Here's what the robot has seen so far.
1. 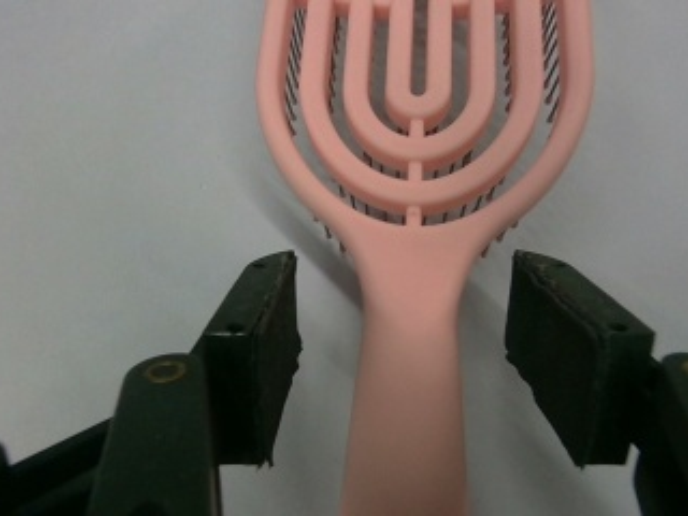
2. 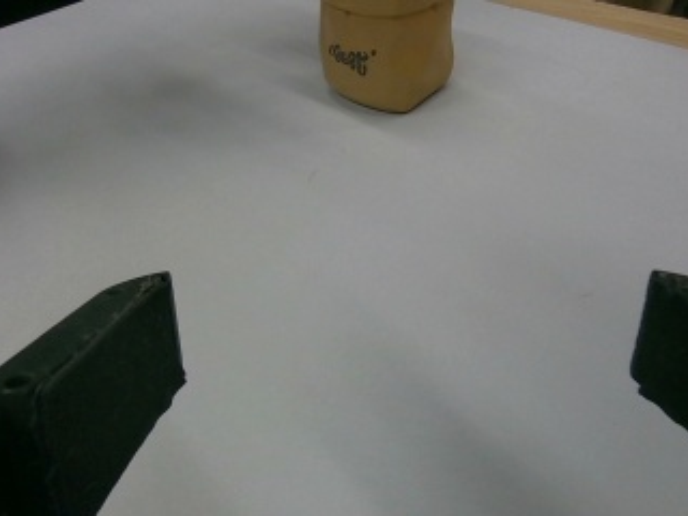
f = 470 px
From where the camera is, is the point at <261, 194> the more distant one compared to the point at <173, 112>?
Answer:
No
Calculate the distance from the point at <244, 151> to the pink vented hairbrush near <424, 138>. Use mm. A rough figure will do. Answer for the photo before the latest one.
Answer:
58
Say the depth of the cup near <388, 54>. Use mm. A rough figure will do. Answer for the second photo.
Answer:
257
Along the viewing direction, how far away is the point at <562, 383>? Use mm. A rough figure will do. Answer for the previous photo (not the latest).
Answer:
74
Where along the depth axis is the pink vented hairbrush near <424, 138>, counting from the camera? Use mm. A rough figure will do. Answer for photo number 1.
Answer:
100
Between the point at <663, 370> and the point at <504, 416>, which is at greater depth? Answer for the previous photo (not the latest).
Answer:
point at <504, 416>
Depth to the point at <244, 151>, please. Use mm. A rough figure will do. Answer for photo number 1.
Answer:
136
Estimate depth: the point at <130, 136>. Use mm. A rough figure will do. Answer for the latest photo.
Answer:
310
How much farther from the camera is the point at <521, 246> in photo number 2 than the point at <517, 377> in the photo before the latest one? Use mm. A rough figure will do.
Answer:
87
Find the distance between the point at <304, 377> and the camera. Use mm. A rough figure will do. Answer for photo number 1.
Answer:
115
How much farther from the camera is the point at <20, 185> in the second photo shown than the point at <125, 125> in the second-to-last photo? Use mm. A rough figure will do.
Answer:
146
